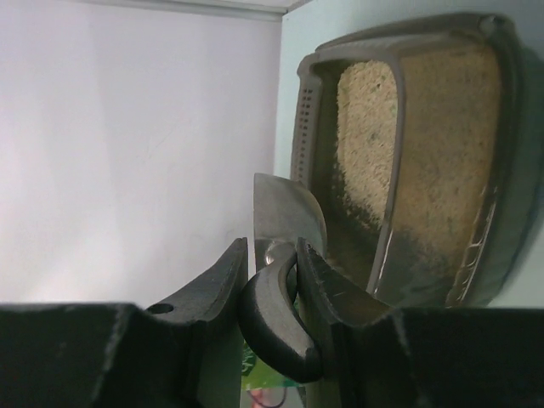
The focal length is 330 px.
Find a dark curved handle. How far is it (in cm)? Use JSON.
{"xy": [273, 329], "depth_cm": 8.7}
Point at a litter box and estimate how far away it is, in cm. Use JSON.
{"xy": [423, 186], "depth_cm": 21.0}
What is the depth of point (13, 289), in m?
0.935
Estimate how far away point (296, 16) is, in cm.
71.1
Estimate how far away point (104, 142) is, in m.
0.850
